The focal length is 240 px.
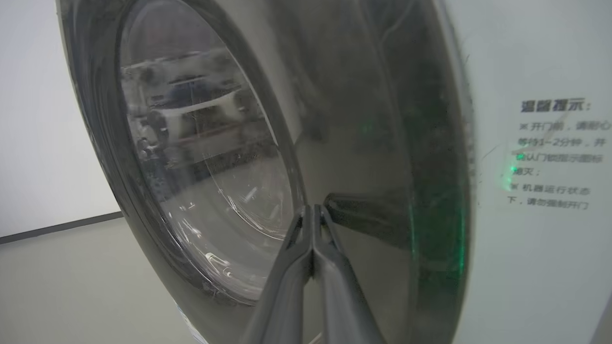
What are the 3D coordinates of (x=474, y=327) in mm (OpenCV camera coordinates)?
(100, 92, 139)

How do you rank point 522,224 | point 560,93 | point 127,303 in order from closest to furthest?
point 560,93
point 522,224
point 127,303

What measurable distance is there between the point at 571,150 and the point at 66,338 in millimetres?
1010

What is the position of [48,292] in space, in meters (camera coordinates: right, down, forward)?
(-0.886, 0.414, 0.772)

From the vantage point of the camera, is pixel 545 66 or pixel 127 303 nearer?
pixel 545 66

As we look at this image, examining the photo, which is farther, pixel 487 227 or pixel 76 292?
pixel 76 292

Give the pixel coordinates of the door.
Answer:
[363, 119]

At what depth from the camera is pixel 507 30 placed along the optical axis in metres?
0.089

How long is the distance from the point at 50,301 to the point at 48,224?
0.654 m

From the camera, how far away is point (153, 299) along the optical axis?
28.04 inches

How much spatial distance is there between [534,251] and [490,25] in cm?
10.0

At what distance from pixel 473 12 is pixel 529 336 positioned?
0.533 ft

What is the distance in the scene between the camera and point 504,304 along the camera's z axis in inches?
4.85

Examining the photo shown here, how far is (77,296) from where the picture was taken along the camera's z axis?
29.38 inches

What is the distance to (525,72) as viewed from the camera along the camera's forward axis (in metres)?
0.089

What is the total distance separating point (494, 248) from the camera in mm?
119

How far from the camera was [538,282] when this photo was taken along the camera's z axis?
11.0 cm

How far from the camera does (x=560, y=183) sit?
88 mm
